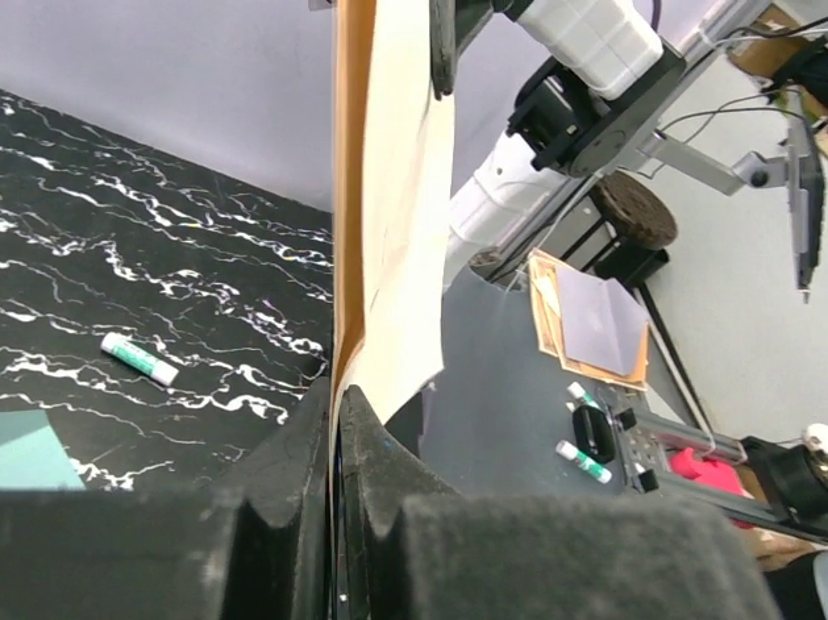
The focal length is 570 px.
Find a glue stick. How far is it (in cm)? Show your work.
Pixel: (116, 345)
Endpoints: (104, 338), (173, 378)
Span in the image = √((173 - 104)² + (378 - 338)²) = 80 px
Physical span ≈ 8.3 cm
Depth = focal length × physical span / span in the image = 570 × 8.3 / 80 = 59.1 cm
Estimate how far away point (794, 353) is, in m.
2.135
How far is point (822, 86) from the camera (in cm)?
239.0
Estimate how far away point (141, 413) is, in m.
0.570
